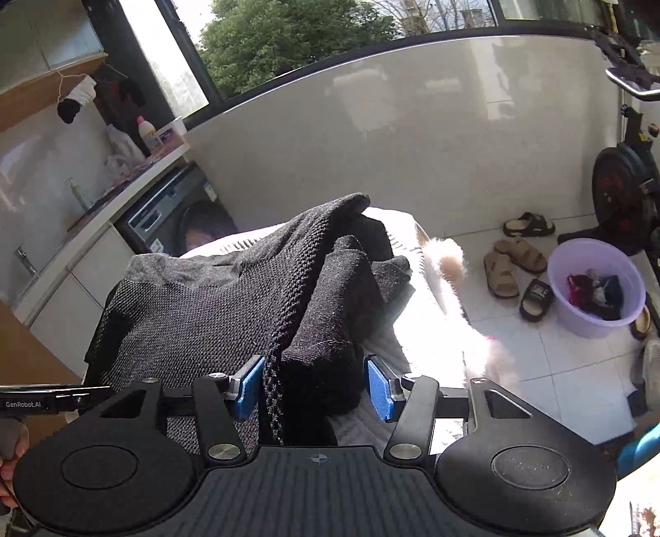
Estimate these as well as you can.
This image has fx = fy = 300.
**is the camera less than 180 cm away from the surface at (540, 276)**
yes

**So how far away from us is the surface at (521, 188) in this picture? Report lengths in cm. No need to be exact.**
126 cm

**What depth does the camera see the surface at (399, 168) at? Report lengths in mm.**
1367 mm

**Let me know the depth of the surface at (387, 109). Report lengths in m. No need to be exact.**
1.17 m

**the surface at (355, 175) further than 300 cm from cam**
no

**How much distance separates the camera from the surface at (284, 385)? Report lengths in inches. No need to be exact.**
5 in

